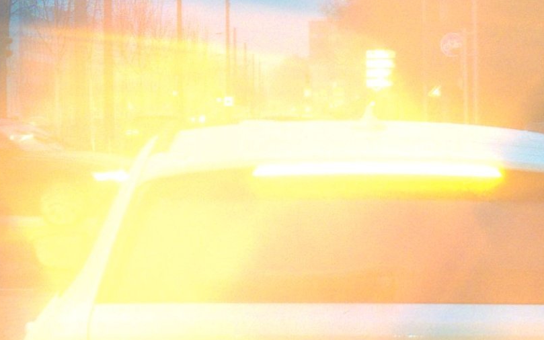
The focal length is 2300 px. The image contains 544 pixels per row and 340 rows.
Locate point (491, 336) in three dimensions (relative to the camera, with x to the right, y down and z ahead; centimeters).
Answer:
(47, 35, 493)

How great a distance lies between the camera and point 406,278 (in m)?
4.92

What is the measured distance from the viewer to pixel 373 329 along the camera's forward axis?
4.93 m

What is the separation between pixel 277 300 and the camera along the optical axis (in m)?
4.93

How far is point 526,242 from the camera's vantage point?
194 inches

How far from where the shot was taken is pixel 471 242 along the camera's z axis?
4938 mm

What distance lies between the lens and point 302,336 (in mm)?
4924

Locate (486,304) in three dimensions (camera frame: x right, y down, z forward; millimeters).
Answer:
(458, 284, 4917)

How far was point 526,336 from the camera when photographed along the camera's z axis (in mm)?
4934

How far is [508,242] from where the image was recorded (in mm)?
4957

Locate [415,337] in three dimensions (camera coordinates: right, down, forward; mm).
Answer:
(307, 356, 4927)

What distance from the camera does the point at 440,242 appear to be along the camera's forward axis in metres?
4.95
